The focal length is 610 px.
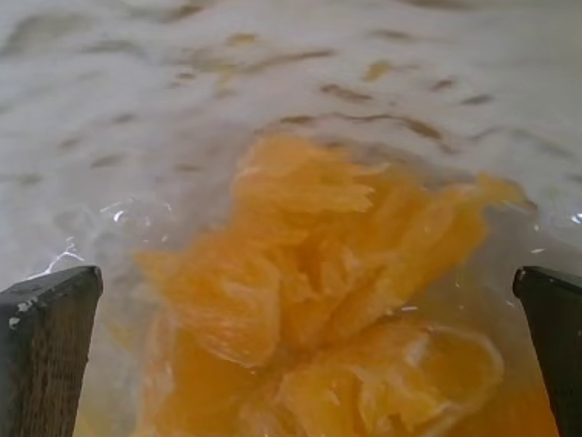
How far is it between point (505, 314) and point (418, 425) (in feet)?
0.092

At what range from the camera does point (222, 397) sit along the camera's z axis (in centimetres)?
9.6

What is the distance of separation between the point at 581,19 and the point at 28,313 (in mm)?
87

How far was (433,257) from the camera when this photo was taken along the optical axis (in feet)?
0.303

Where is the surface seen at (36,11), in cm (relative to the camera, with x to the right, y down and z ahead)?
(-4.3, -3.5, 9.9)

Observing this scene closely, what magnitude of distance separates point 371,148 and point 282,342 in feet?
0.119

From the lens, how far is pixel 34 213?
0.374ft

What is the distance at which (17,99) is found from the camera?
0.349 ft

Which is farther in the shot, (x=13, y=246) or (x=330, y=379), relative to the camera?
(x=13, y=246)

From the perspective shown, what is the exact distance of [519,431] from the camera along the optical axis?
0.097m

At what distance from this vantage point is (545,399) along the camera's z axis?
100 millimetres

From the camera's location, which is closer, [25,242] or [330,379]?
[330,379]

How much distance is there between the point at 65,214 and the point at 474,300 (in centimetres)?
7.6

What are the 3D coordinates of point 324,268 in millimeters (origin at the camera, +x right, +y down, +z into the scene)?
(5, 8, 95)

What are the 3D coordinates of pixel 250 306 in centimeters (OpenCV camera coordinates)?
(-0.6, 1.4, 9.2)

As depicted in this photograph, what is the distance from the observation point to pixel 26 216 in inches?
4.50

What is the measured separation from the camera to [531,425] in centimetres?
9.7

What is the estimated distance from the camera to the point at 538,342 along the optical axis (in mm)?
98

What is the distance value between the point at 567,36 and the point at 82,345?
89mm

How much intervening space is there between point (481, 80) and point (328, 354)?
1.93 inches
